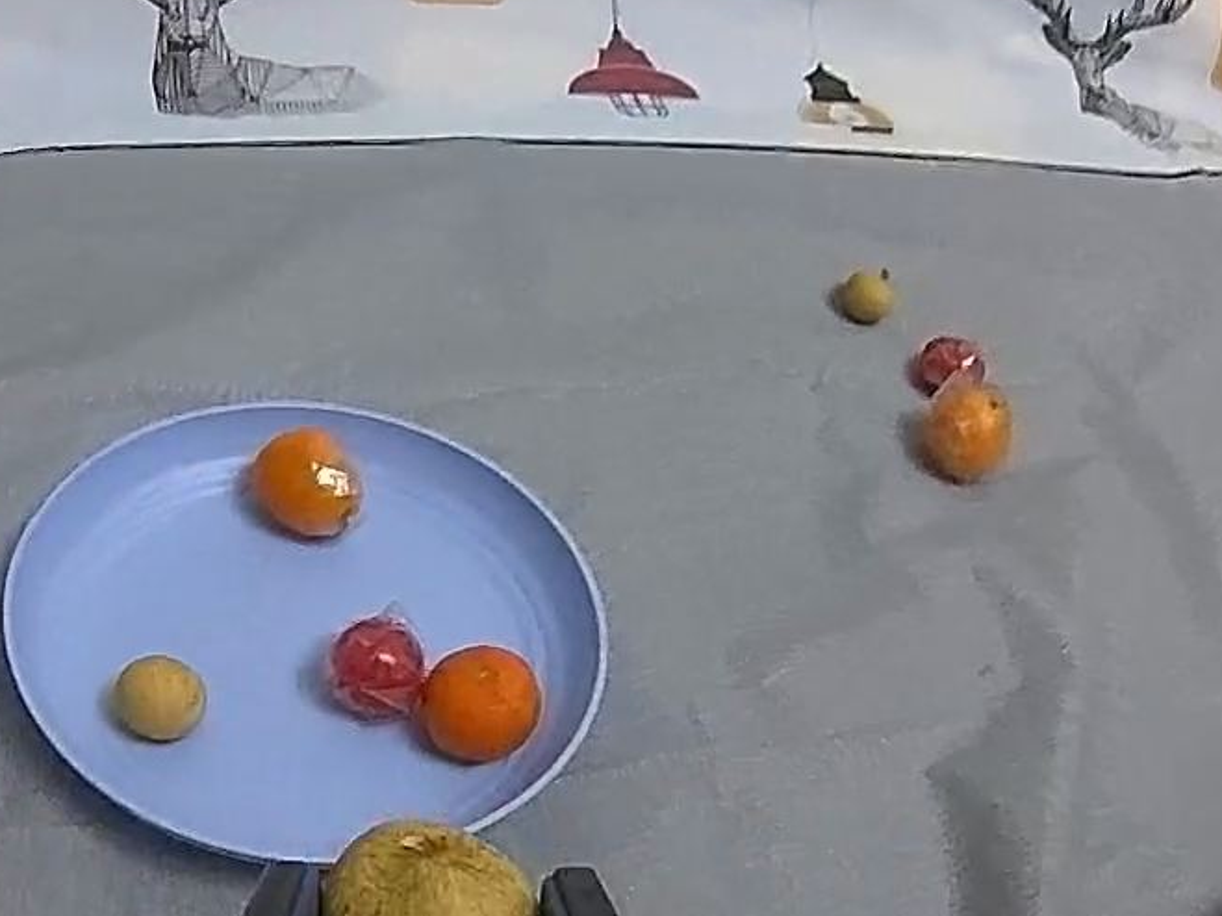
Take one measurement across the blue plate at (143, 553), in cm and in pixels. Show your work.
Physical size ≈ 20.0 cm
Edge pixels: (12, 671), (597, 587)
Size in pixels = √((597 - 12)² + (671 - 587)²) = 591 px
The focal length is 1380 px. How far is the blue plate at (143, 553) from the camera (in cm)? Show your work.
Depth = focal length × physical size / size in pixels = 1380 × 20.0 / 591 = 46.7 cm
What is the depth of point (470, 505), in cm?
50.9
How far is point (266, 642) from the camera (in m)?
0.465
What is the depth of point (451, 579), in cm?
49.4
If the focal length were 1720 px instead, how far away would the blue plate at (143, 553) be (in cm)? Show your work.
Depth = focal length × physical size / size in pixels = 1720 × 20.0 / 591 = 58.2 cm
